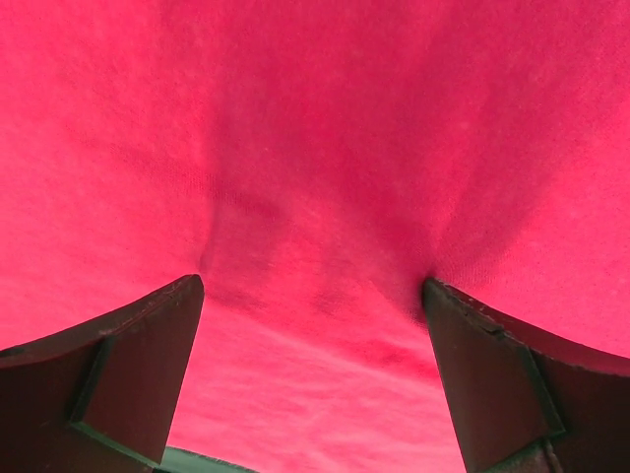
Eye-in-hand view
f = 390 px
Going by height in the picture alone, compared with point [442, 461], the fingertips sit higher.
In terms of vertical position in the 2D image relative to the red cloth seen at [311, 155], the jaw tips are further down.
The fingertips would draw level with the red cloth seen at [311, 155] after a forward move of 1 inch.
